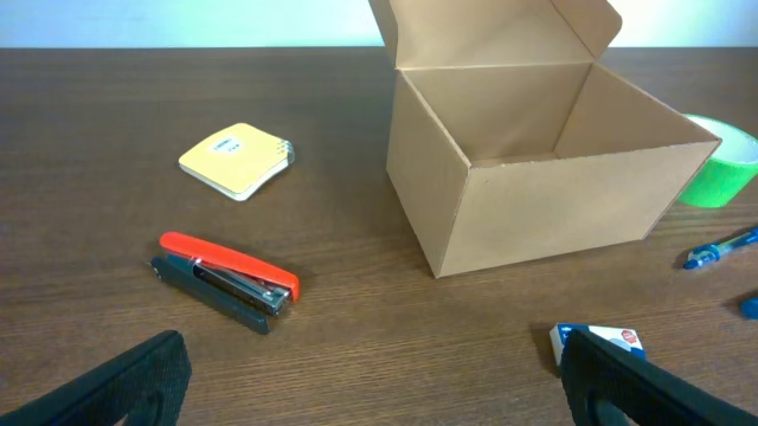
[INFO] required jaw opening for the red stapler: 0.04 meters
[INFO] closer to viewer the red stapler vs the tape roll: the red stapler
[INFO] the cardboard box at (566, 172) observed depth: 0.24 meters
